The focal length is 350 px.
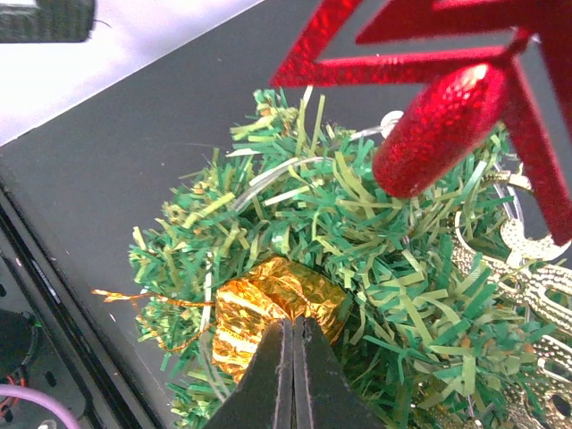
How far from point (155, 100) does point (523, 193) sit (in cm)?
48.7

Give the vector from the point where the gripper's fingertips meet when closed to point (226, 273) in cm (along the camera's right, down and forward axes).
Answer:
(-2.1, -1.4, 1.9)

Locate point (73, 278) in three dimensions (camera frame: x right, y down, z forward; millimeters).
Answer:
(-224, 67, 372)

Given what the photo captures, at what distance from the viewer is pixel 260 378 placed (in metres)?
0.062

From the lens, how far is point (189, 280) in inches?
4.56

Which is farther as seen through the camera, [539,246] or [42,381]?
[42,381]

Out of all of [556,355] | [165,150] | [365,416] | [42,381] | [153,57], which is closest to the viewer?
[365,416]

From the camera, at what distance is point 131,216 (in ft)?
1.320

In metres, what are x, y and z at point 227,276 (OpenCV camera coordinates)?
(-0.018, 0.020, 0.113)

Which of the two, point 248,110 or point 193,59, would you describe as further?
point 193,59

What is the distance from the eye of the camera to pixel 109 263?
1.238ft

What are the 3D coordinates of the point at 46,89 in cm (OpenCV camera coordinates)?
(-34.0, -18.2, 49.9)

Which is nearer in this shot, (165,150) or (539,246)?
(539,246)

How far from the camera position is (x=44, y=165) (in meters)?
0.437

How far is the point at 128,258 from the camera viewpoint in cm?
37.9

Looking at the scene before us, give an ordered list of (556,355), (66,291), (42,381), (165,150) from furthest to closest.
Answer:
(165,150), (66,291), (42,381), (556,355)

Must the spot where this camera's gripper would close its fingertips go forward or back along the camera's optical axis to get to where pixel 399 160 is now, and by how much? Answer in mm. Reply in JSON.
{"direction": "back", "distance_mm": 39}

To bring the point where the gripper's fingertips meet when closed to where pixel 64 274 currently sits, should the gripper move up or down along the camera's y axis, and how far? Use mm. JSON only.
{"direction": "down", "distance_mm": 31}

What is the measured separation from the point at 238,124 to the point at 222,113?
1.21 inches

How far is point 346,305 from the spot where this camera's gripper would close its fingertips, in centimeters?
1.8

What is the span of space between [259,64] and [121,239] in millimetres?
316

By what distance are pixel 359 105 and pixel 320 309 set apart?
43.3 cm

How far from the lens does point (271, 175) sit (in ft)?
0.380

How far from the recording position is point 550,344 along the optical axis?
0.299ft

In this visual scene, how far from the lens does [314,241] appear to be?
0.343 feet

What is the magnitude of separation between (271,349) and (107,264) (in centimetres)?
35.7

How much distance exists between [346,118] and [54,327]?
41.3 centimetres
